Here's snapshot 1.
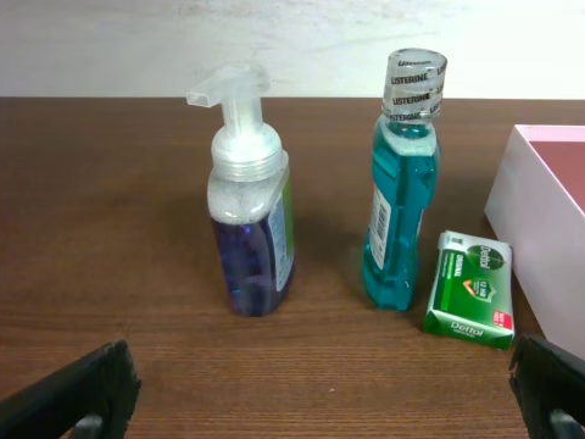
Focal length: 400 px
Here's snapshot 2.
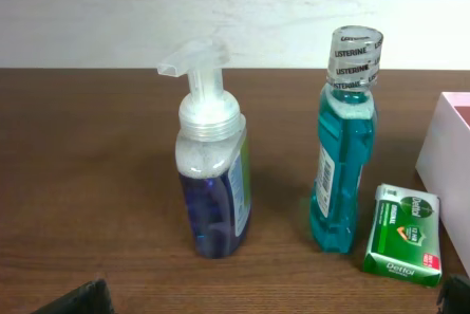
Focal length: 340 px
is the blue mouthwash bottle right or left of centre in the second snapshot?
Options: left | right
right

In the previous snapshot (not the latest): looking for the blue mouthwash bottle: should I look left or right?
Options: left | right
right

